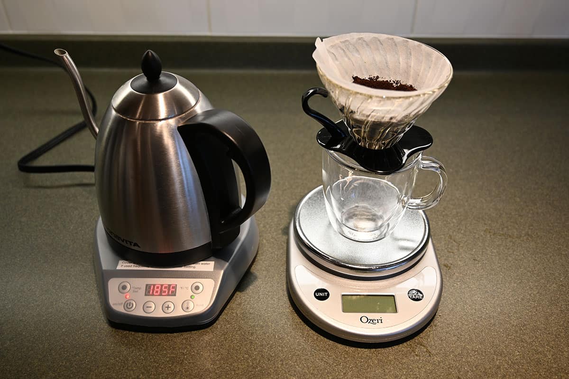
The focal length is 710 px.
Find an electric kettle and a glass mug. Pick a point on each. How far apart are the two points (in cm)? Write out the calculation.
Electric kettle: at (170, 167), depth ≈ 63.8 cm
Glass mug: at (373, 194), depth ≈ 76.3 cm
Offset across the image ≈ 19.8 cm
Depth offset = 76.3 - 63.8 = 12.5 cm
Total distance = √(offset across the image² + depth offset²) = √(19.8² + 12.5²) = 23.4 cm
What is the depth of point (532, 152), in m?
0.931
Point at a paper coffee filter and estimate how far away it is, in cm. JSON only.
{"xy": [384, 63], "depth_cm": 68.2}
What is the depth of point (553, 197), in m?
0.854
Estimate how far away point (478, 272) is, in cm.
75.4
